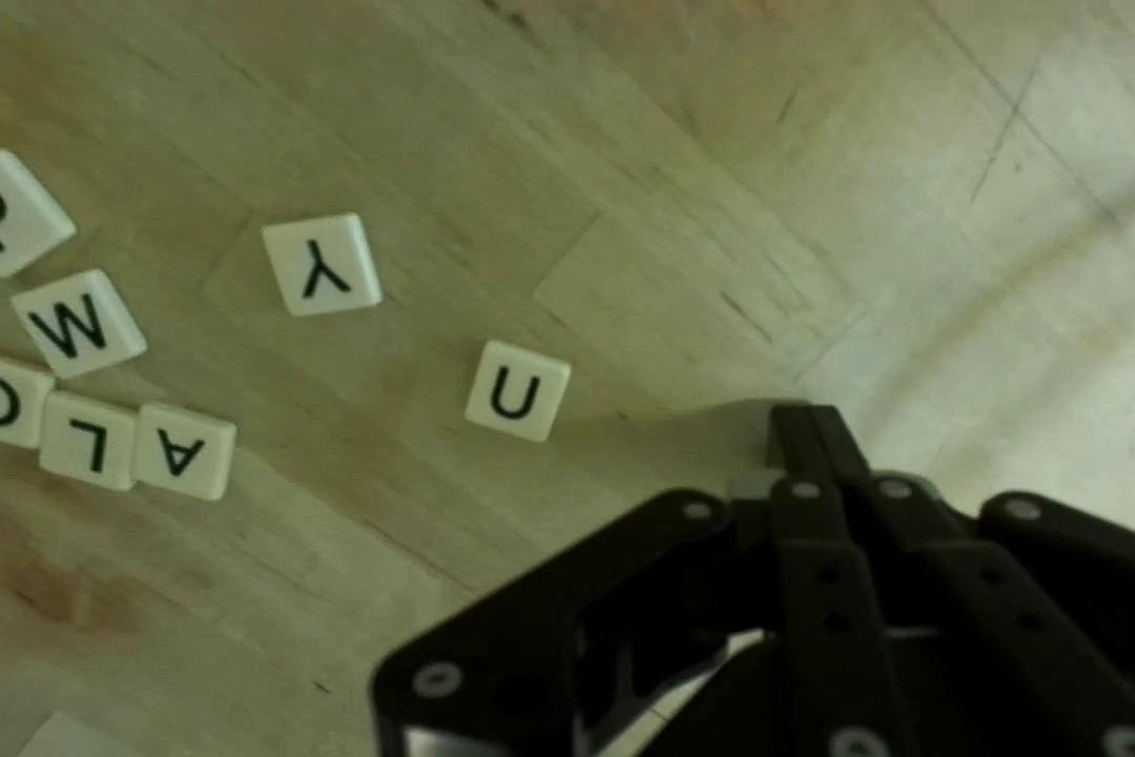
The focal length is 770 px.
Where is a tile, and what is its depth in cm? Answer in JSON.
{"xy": [79, 322], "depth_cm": 15.7}
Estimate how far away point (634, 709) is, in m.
0.11
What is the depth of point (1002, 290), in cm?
16.6
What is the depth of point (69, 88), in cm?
14.7
